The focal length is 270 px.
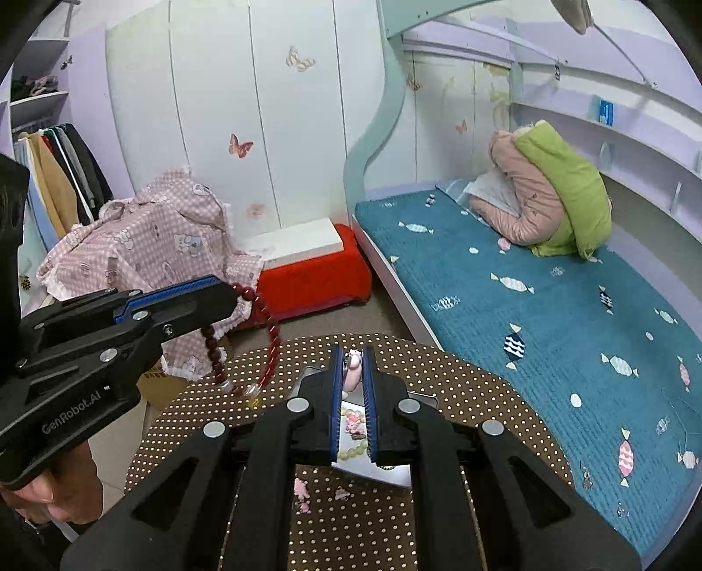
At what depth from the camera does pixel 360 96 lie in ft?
3.58

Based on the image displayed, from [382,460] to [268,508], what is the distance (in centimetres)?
3.6

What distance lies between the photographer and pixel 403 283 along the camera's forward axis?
94.3cm

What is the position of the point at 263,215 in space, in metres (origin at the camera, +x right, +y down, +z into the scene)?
(-0.456, -0.373, 1.344)

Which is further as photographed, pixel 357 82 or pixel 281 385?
pixel 357 82

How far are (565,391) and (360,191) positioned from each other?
1285 mm

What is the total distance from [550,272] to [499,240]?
278mm

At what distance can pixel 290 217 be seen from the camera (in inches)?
54.88

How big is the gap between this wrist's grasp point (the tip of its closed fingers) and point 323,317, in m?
1.28

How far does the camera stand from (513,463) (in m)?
0.05

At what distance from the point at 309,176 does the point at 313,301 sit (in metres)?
0.63

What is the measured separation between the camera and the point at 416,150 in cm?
132.8

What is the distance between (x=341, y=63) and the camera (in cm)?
96.2

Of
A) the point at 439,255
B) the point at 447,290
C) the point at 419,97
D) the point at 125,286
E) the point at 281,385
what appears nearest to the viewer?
the point at 281,385

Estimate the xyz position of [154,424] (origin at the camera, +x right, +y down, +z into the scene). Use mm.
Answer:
(-286, 201, 280)

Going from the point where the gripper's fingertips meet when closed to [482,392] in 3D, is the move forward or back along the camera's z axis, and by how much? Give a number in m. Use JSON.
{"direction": "forward", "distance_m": 0.162}

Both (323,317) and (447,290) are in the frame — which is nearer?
(447,290)

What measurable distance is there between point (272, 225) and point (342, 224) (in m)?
0.39

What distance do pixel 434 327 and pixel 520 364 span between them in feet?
0.90

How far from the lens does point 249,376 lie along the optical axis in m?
0.35

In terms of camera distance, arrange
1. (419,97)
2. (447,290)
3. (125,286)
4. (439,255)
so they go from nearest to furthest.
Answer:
1. (125,286)
2. (447,290)
3. (439,255)
4. (419,97)

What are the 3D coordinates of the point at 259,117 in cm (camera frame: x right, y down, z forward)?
(-42.7, -78.8, 104.2)

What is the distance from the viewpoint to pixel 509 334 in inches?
26.71

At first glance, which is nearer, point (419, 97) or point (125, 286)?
point (125, 286)

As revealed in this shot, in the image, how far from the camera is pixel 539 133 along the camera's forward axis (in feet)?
2.65

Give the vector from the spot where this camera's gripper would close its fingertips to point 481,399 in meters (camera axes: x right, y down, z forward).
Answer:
(0.160, 0.101, 0.155)

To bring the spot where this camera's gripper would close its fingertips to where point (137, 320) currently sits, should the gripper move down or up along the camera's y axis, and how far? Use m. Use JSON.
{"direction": "up", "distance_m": 0.024}
